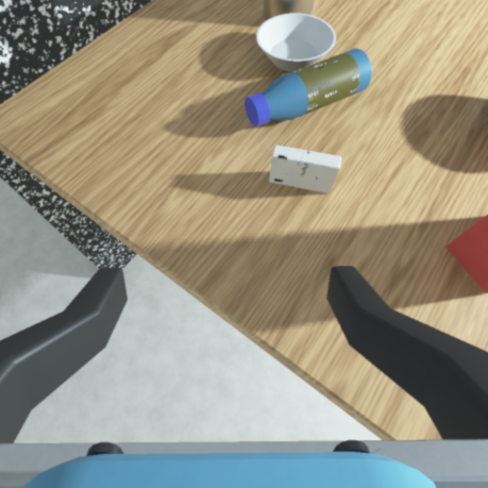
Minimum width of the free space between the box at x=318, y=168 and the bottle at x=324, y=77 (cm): 5
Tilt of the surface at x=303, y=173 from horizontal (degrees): 90
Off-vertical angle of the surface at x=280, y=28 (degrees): 37
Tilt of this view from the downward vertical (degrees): 26
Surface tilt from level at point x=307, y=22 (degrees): 55
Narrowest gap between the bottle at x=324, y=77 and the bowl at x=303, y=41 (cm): 1
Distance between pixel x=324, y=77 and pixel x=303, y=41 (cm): 12
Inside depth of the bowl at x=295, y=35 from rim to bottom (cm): 2
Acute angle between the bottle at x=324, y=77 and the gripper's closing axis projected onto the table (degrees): 26
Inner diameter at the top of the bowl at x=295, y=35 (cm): 9
